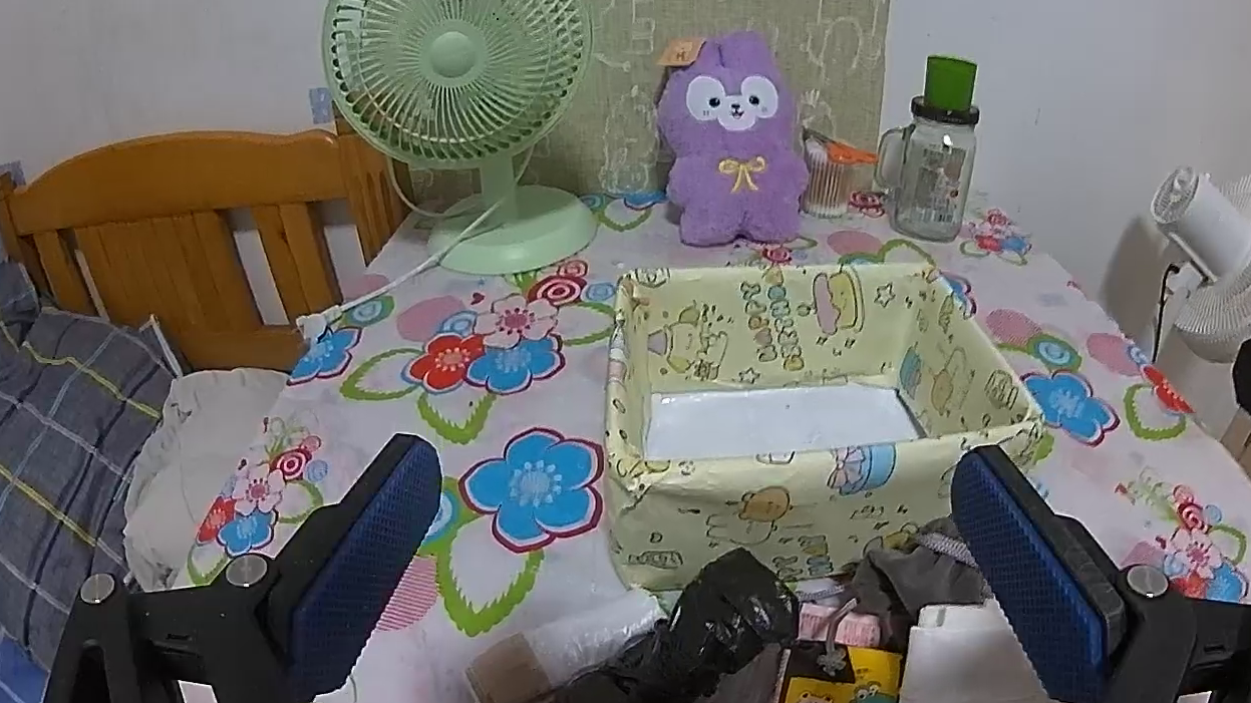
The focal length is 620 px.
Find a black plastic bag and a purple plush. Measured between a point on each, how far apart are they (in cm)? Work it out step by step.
Black plastic bag: pixel (737, 610), depth ≈ 21.5 cm
Purple plush: pixel (726, 112), depth ≈ 58.0 cm
Gap in the image plane ≈ 28.1 cm
Depth gap = 58.0 - 21.5 = 36.5 cm
Total distance = √(gap in the image plane² + depth gap²) = √(28.1² + 36.5²) = 46.1 cm
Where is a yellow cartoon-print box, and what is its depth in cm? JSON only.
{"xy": [816, 325], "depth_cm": 37.3}
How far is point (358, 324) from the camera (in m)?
0.468
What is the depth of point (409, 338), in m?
0.456
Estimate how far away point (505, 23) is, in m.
0.414
